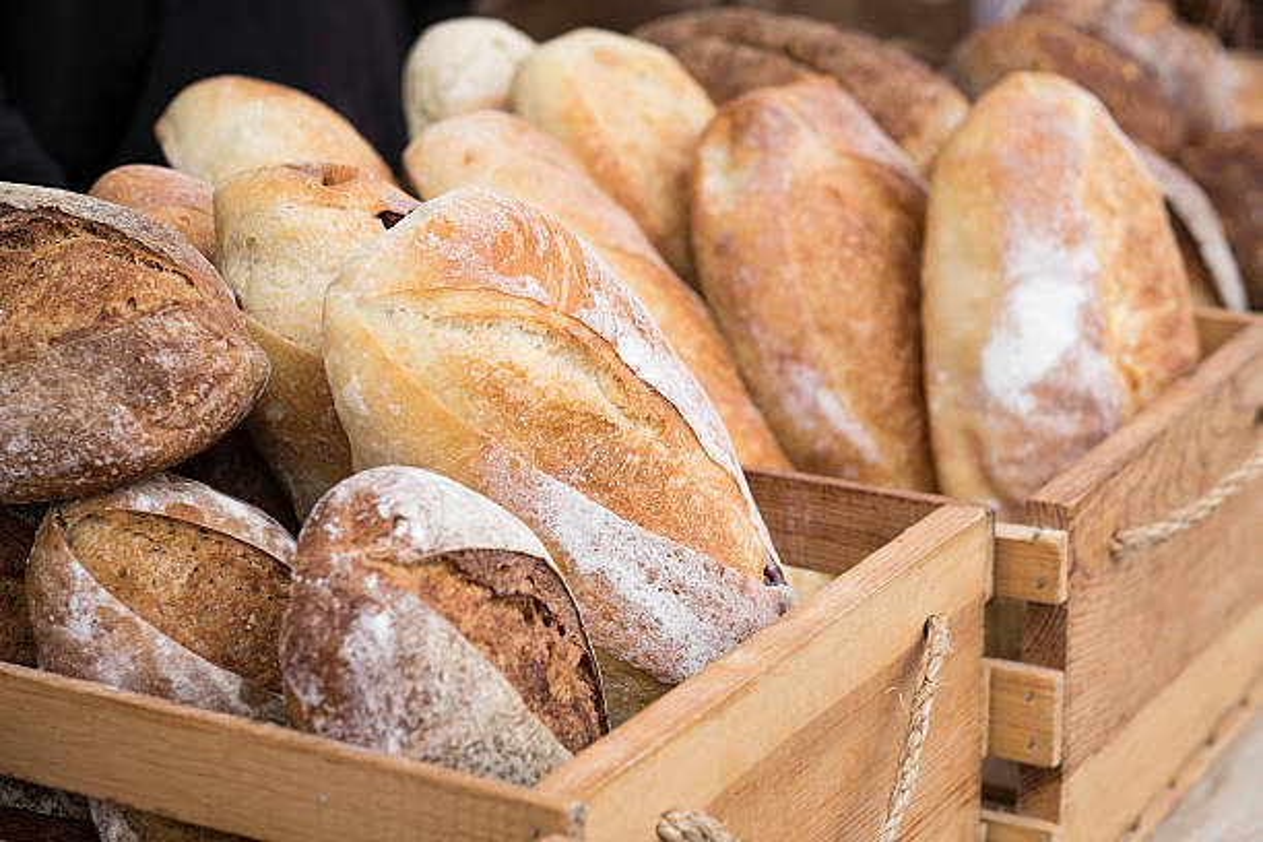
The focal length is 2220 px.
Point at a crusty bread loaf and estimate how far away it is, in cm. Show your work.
Position in the image: (556, 428)
Edges: (386, 234), (741, 638)
Apparent size = sqrt((741 - 386)^2 + (638 - 234)^2) = 538 px
Physical size: about 25.9 cm
Distance = focal length * physical size / apparent size = 2220 * 25.9 / 538 = 106.9 cm
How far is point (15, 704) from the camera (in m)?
0.982
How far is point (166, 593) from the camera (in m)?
1.005
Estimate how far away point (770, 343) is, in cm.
146.0
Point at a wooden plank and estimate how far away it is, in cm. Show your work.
Position in the image: (1024, 713)
Edges: (1012, 661), (1034, 764)
Apparent size = sqrt((1034 - 1012)^2 + (764 - 661)^2) = 105 px
Physical size: about 6.0 cm
Distance = focal length * physical size / apparent size = 2220 * 6.0 / 105 = 126.9 cm
